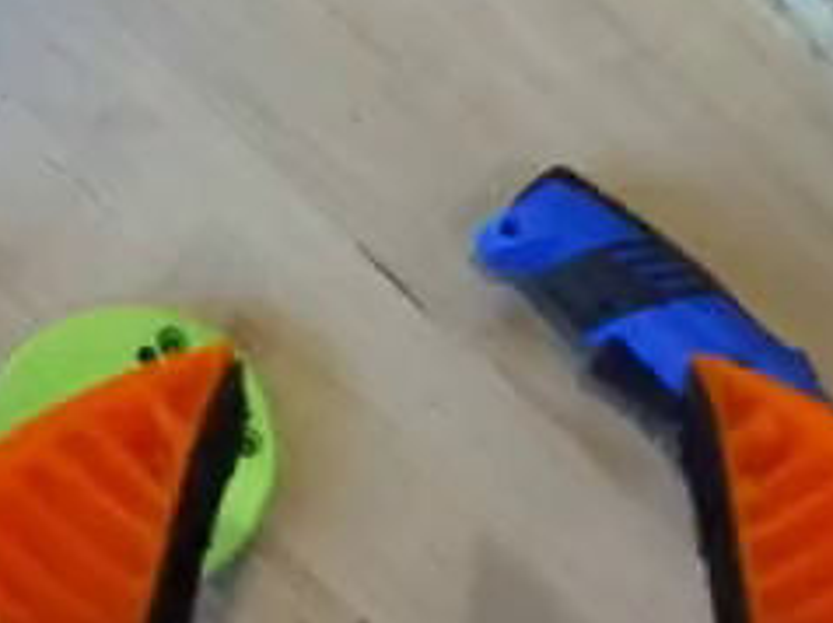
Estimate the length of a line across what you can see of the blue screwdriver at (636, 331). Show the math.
Physical size ≈ 4.9 cm
Endpoints: (597, 376), (696, 263)
Apparent size = sqrt((696 - 597)^2 + (376 - 263)^2) = 150 px
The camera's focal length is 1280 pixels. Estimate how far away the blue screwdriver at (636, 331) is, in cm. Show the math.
Depth = focal length * physical size / apparent size = 1280 * 4.9 / 150 = 41.8 cm
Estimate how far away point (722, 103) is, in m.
0.479
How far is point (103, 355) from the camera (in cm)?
38.3
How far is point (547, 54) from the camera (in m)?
0.466
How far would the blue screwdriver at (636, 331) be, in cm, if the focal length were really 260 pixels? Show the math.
Depth = focal length * physical size / apparent size = 260 * 4.9 / 150 = 8.5 cm
